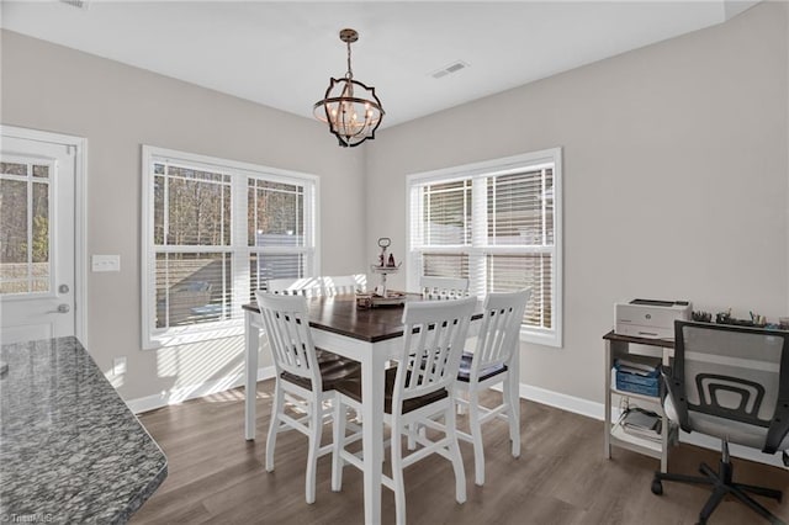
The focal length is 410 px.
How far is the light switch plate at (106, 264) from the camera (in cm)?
312.5
